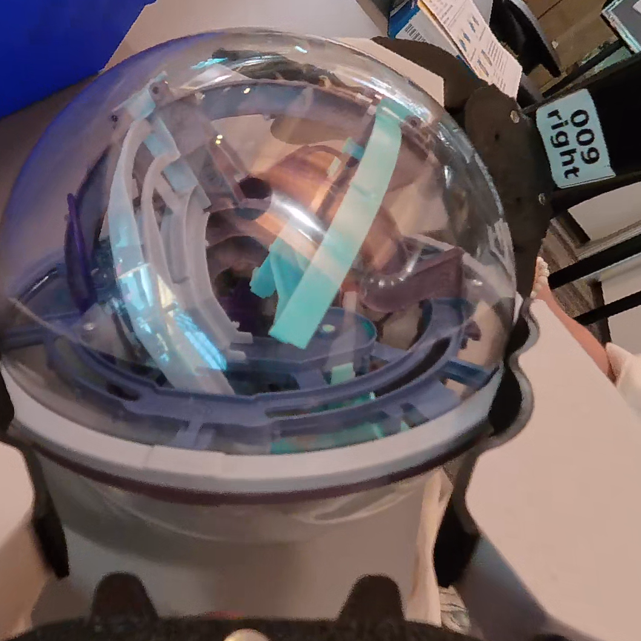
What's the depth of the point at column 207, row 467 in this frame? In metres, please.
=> 0.091 m.
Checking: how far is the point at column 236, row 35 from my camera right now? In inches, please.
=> 5.2 in.
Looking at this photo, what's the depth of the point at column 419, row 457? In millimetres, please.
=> 102 mm.
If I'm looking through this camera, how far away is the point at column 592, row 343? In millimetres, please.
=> 414 mm.
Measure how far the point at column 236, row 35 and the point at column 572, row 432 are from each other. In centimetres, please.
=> 12.3 cm.
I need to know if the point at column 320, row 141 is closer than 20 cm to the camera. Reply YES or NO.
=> YES.
